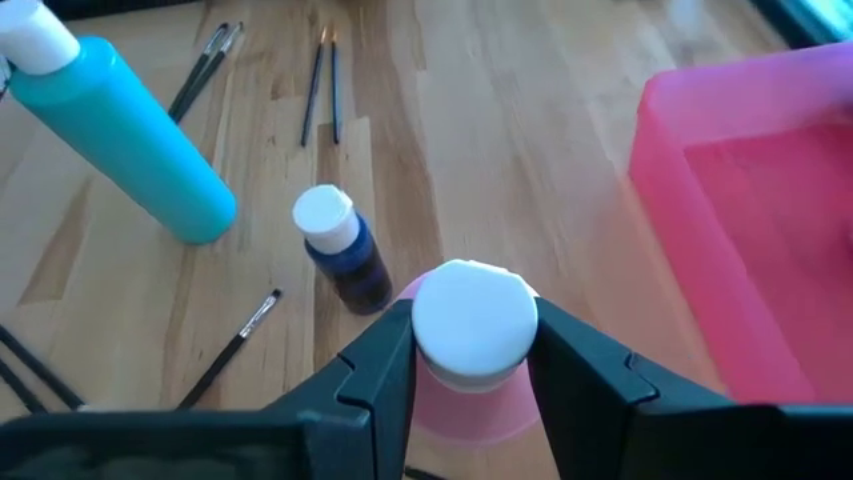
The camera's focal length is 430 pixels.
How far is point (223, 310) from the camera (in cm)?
28.7
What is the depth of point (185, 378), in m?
0.266
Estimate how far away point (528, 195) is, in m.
0.313
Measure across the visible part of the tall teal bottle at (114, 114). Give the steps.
Real span ≈ 5.0 cm
Endpoints: (80, 154), (142, 82)
Span in pixels = sqrt((142 - 80)^2 + (154 - 82)^2) = 95 px
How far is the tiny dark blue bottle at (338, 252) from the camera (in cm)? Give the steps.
Real span ≈ 3.1 cm
Endpoints: (316, 263), (371, 236)
Span in pixels = sqrt((371 - 316)^2 + (263 - 236)^2) = 61 px
Depth = focal length * real span / span in pixels = 430 * 3.1 / 61 = 21.9 cm
